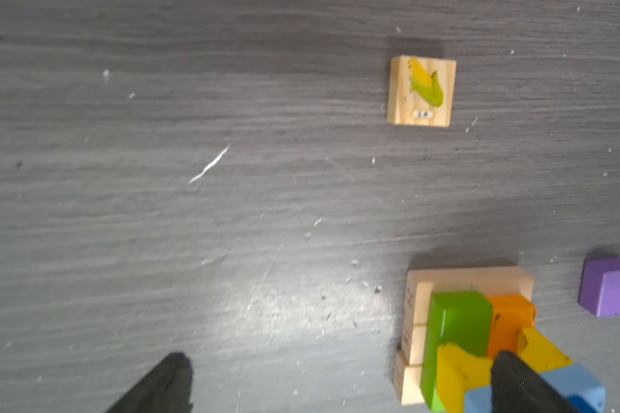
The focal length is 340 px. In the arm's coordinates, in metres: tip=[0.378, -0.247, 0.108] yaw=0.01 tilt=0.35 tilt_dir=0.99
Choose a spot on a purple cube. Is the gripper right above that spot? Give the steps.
Purple cube: at (610, 285)
Going straight down, the gripper lands at: (296, 247)
Offset right in the image ~ 0.195 m
Offset up in the image ~ -0.034 m
Image right, in the arm's axes = (cos(yaw), sin(yaw)) = (cos(0.01), sin(0.01)) = (1.000, 0.010)
Image up, in the arm's axes = (-sin(yaw), cos(yaw)) = (-0.010, 1.000)
Move = offset right * image right + offset up * image up = 0.195 * (1.000, 0.010) + (-0.034) * (-0.010, 1.000) = (0.195, -0.032) m
New position = tip + move = (0.378, -0.247) + (0.195, -0.032) = (0.573, -0.279) m
Length of the move = sqrt(0.195**2 + (-0.032)**2) = 0.198 m
Lined up (within 0.02 m)? 0.198 >= 0.02, so no
